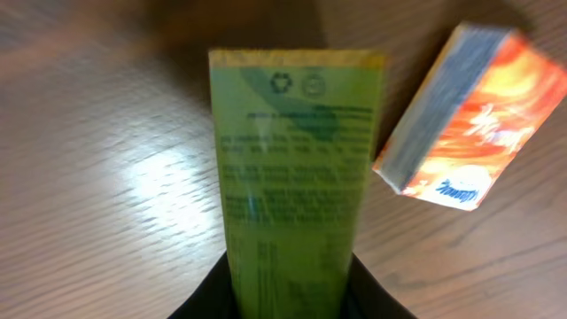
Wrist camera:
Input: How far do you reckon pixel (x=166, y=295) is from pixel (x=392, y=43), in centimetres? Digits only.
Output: 17.3
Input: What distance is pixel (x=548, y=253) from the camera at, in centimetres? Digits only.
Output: 24.4
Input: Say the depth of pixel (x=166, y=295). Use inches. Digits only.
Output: 6.3
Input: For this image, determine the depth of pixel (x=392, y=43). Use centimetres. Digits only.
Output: 12.4
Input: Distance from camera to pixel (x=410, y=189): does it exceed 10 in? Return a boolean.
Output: false
